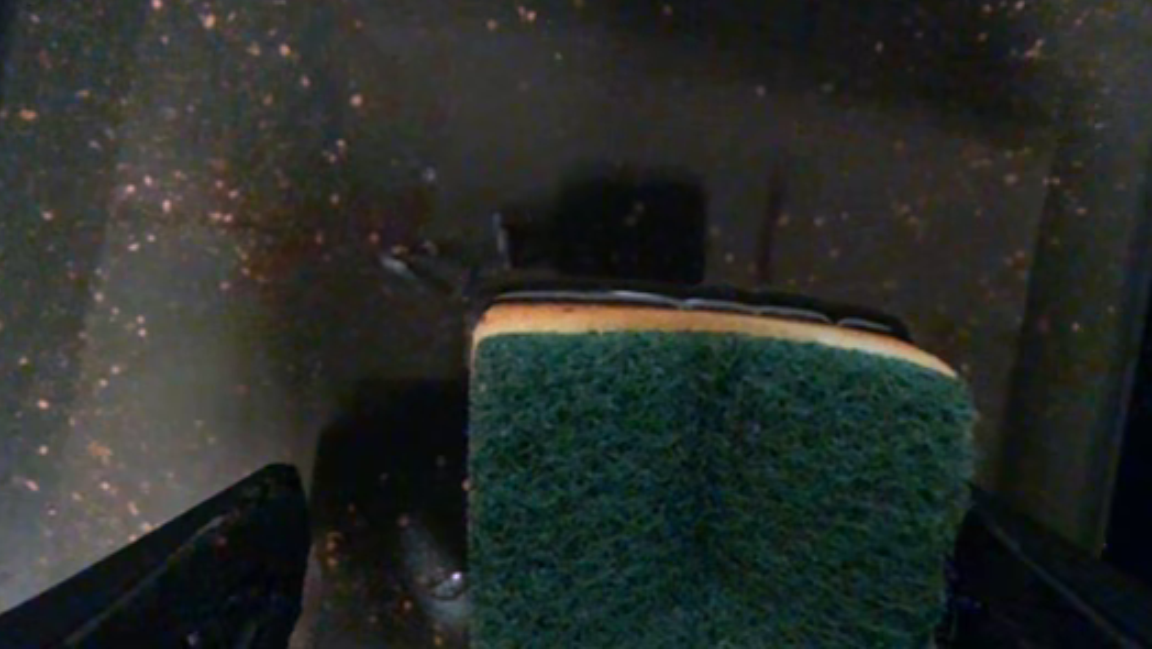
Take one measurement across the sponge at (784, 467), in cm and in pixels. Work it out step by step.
Physical size: about 5.1 cm
Edge pixels: (467, 460), (973, 472)
Size in the image = sqrt((973 - 467)^2 + (472 - 460)^2) = 506 px
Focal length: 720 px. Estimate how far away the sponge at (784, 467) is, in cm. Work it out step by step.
Distance from the camera = focal length * physical size / size in the image = 720 * 5.1 / 506 = 7.3 cm
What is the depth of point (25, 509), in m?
0.10
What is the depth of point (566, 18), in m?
0.10
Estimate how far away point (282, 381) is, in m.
0.10
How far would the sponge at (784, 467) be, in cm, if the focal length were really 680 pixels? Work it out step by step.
Distance from the camera = focal length * physical size / size in the image = 680 * 5.1 / 506 = 6.9 cm
